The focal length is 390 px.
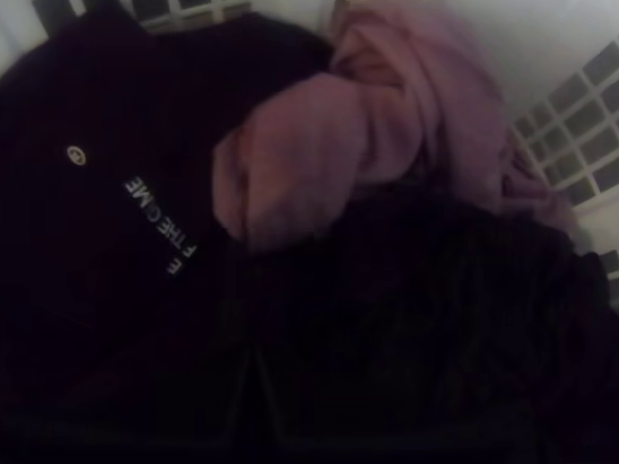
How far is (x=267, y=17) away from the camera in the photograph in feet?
0.57

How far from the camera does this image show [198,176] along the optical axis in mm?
161

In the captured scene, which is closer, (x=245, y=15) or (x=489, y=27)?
(x=245, y=15)

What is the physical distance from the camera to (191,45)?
6.17 inches

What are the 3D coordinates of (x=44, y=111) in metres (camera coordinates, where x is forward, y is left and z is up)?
(0.128, 0.107, 0.052)

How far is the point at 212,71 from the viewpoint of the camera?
15.9cm

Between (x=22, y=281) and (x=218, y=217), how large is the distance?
0.09 m

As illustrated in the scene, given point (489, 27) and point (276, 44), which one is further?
point (489, 27)

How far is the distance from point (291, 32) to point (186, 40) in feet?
0.17

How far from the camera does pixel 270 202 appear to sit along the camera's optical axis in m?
0.17

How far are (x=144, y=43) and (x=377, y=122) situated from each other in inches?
4.30

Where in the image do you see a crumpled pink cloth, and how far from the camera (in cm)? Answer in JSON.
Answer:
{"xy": [299, 154], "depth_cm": 16.4}

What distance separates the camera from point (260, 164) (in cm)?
16.3

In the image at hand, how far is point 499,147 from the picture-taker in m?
0.19

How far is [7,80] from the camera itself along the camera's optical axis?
123mm

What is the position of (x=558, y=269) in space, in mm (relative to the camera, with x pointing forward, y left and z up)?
(185, -140, -18)

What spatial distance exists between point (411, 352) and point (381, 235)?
51mm
